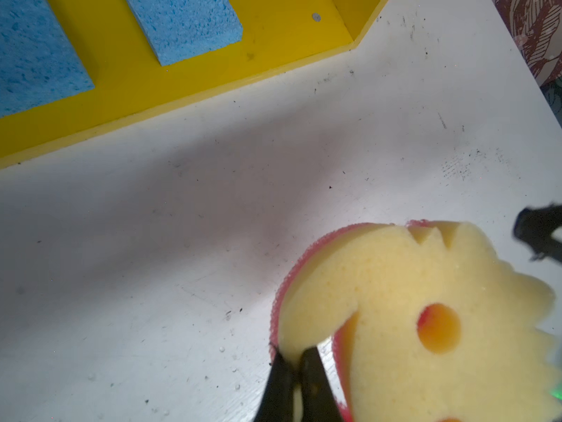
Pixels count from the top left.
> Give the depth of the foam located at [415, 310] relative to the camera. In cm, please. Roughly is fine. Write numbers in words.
Eight centimetres.
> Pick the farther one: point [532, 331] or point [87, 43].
Point [87, 43].
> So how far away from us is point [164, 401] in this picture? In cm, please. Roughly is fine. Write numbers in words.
Eighteen centimetres.
